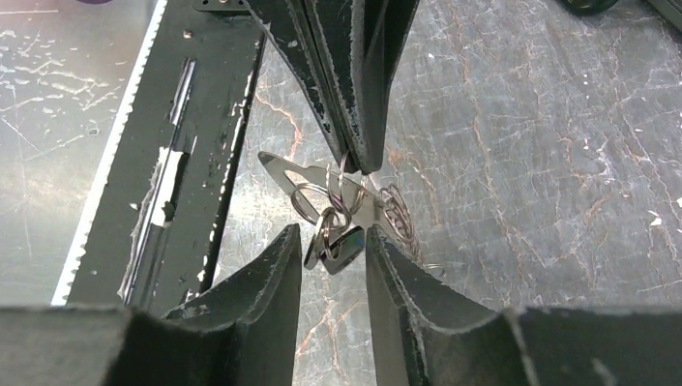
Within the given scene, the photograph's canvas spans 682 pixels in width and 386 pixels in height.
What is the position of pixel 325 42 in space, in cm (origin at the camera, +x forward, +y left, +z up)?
(10.6, 0.4, 3.9)

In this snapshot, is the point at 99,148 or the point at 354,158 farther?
the point at 99,148

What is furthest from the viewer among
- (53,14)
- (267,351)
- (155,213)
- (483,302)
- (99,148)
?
(53,14)

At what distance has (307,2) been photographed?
10.1 cm

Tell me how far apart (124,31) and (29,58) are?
0.354ft

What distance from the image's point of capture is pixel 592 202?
12.45 inches

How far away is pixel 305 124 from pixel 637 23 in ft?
1.000

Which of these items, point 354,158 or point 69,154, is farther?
point 69,154

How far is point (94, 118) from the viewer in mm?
401

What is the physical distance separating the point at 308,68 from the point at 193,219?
27.4cm

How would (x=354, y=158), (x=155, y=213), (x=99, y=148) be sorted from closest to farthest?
(x=354, y=158), (x=155, y=213), (x=99, y=148)

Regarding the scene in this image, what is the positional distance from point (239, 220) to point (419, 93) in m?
0.190

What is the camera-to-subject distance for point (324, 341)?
1.010 ft

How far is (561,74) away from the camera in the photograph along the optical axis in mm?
355

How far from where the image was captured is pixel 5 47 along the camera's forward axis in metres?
0.449

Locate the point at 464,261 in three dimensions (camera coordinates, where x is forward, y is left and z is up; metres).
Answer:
(0.314, -0.093, -0.051)

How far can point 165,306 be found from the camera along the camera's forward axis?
0.332m

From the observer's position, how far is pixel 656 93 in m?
0.338

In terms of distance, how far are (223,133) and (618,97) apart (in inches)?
13.31

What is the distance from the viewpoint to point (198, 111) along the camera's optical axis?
1.278ft

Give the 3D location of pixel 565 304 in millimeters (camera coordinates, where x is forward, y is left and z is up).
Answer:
(295, -158, -78)

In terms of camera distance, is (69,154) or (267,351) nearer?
(267,351)

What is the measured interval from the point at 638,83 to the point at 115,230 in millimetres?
458
